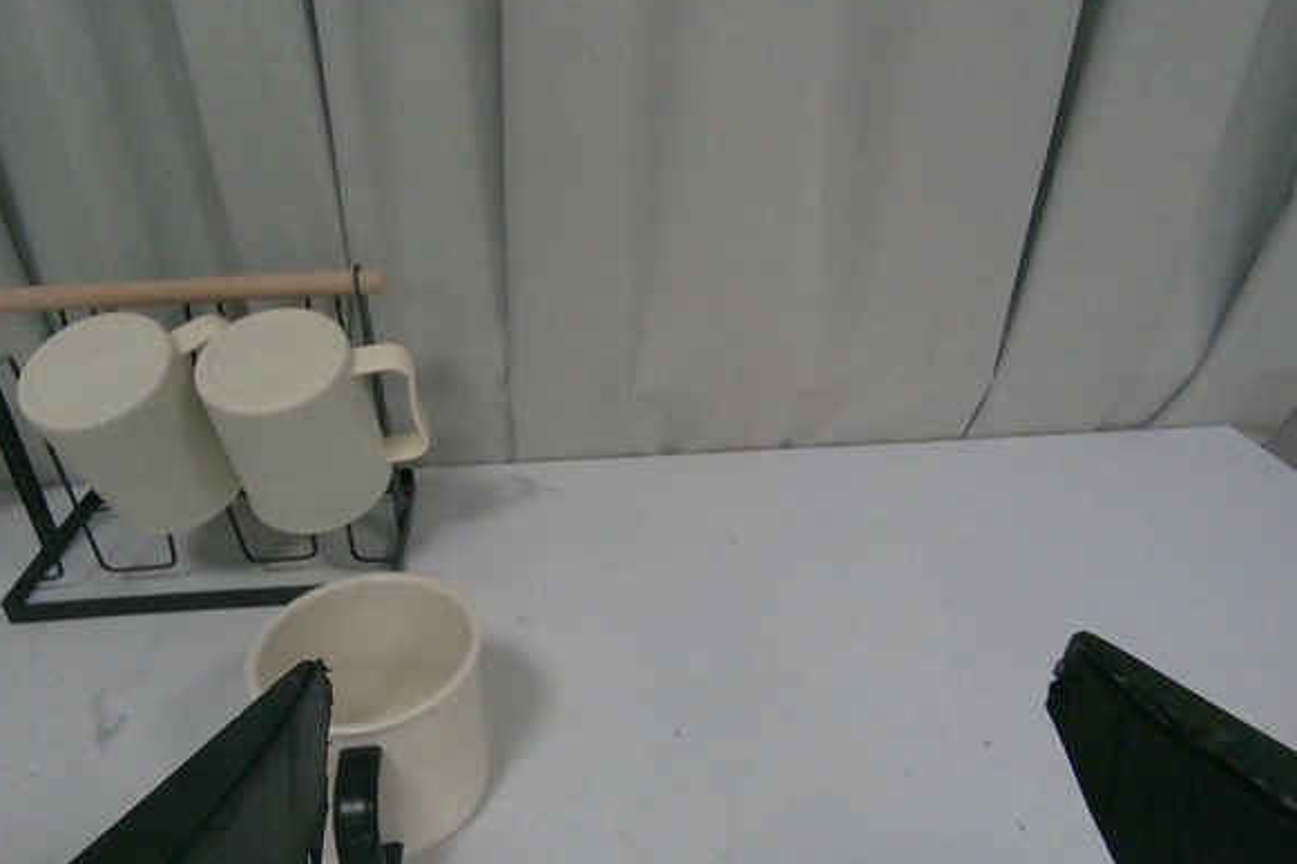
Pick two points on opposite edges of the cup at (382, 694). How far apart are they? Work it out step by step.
Actual span: about 12.1 cm
Edge pixels: (328, 583), (451, 833)
Span in pixels = sqrt((451 - 328)^2 + (833 - 583)^2) = 279 px
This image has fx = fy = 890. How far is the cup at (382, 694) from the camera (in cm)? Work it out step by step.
Depth = focal length * actual span / span in pixels = 890 * 12.1 / 279 = 38.6 cm
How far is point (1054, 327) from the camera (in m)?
0.601
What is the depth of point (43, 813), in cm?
39.7
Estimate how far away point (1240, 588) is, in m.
0.520
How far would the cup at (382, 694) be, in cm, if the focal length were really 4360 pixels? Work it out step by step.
Depth = focal length * actual span / span in pixels = 4360 * 12.1 / 279 = 189.1 cm
